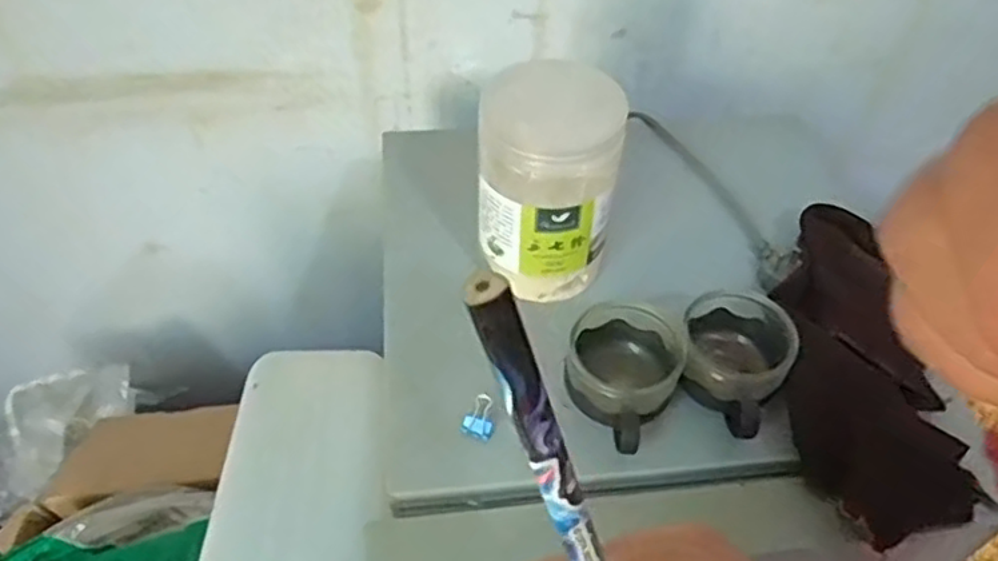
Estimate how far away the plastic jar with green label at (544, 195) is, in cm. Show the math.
Edge pixels: (552, 59), (552, 302)
True size ~ 17.3 cm
Size in pixels = 302 - 59 = 243 px
Focal length ~ 780 px
Distance = focal length * true size / size in pixels = 780 * 17.3 / 243 = 55.5 cm
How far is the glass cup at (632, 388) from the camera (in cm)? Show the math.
Edge pixels: (626, 303), (627, 455)
True size ~ 10.1 cm
Size in pixels = sqrt((627 - 626)**2 + (455 - 303)**2) = 152 px
Distance = focal length * true size / size in pixels = 780 * 10.1 / 152 = 51.8 cm
